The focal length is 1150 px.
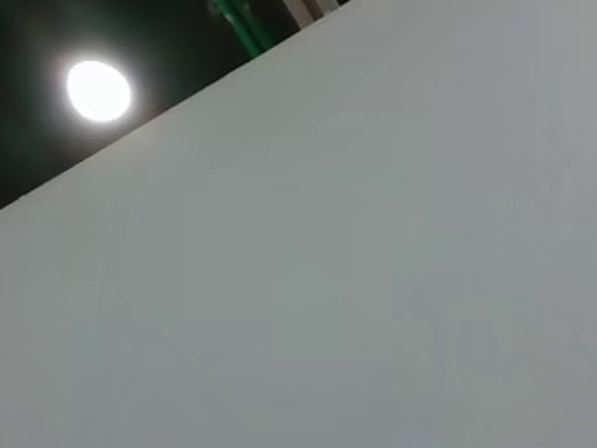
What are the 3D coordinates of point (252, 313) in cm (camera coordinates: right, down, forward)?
(-3.5, 6.9, 88.9)

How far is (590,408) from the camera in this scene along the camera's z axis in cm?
65.7

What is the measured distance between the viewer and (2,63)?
14.258 feet

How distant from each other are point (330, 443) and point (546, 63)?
38.3 centimetres

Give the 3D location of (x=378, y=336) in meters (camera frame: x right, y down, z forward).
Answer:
(0.055, 0.078, 0.792)

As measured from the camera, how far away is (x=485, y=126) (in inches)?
36.19

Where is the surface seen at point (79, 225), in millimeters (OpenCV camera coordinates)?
(-220, 2, 1156)

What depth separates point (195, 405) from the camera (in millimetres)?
837

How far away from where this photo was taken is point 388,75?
1066 millimetres

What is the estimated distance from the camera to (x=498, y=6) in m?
1.060

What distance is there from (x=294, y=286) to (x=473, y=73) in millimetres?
253

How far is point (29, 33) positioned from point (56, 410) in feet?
11.737

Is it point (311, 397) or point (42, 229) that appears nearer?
point (311, 397)

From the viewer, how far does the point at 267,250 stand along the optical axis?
0.946m

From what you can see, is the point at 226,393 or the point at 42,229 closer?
the point at 226,393

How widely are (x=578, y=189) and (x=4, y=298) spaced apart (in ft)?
1.897

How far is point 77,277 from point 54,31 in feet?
11.134

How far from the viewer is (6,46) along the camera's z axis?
14.163 feet

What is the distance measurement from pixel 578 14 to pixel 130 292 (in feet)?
1.459

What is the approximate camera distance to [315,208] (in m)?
0.957

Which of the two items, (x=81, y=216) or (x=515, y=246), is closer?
(x=515, y=246)
